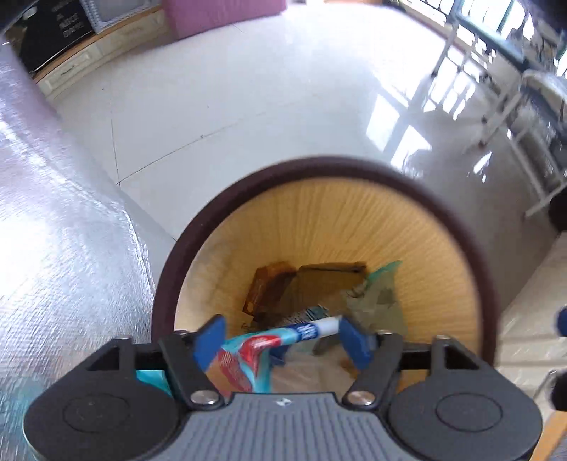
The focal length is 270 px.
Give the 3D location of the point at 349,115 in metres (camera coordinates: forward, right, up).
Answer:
(0.835, 0.237, 0.511)

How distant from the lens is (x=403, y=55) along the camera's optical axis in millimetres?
1018

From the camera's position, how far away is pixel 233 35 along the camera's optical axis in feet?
3.372

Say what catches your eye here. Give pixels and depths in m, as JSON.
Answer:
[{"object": "bin", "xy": [486, 283], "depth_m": 0.157}]

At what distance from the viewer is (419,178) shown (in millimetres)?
763

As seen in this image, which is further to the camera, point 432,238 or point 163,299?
point 432,238

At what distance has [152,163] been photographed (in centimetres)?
76.2

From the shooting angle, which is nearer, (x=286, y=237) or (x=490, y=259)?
(x=286, y=237)

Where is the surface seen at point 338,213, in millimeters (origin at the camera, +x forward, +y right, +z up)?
(191, 40, 32)

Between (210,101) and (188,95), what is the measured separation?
120mm

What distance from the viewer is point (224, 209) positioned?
0.149 m

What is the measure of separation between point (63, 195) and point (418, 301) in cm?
33.1

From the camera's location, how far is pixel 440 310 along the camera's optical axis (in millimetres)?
170

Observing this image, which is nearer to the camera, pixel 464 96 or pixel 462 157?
pixel 462 157

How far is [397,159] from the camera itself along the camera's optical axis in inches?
30.76

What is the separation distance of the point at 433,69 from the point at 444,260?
1.417 meters

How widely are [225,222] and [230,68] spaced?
1126mm

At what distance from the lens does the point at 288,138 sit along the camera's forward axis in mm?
792
